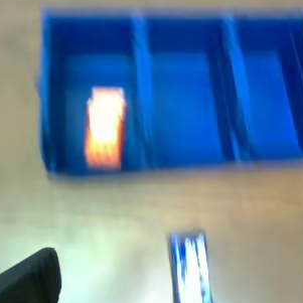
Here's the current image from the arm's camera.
the orange candy @ 106,139 width (real) ... 3.8 cm.
camera depth of the orange candy @ 106,139 ... 34.0 cm.
3D dist the blue tray @ 185,160 to the orange candy @ 106,139 ... 9.8 cm.
the blue tray @ 185,160 observed depth ... 38.5 cm.
